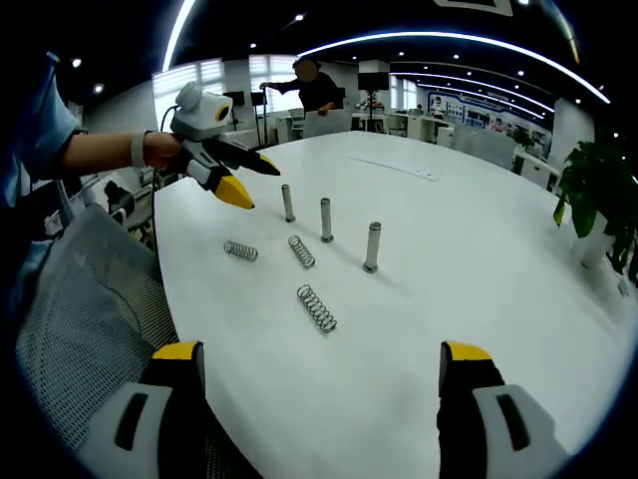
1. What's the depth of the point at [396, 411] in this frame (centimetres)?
11.4 cm.
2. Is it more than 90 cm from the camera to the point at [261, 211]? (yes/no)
No.
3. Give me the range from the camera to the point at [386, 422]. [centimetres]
10.8 cm.
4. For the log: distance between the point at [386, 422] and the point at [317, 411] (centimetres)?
5.2 cm.
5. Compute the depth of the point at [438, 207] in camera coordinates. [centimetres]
35.0 cm.
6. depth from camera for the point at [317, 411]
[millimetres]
121 mm.
